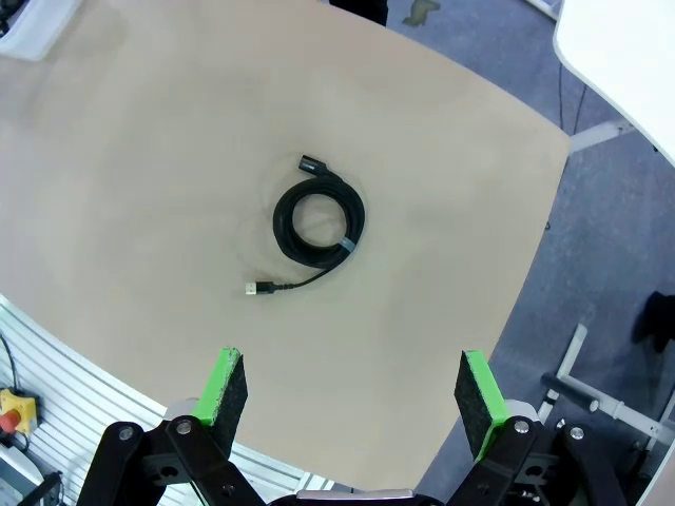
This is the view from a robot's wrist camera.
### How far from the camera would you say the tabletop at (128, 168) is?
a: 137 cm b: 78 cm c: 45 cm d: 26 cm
c: 45 cm

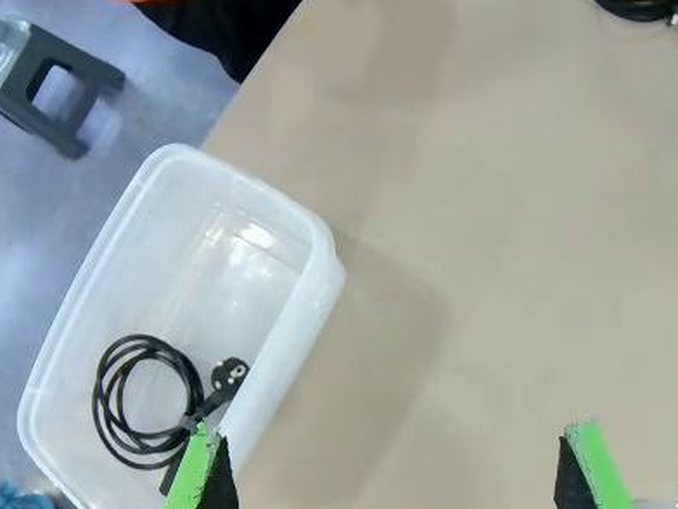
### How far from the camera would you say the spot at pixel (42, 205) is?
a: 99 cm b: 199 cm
b: 199 cm

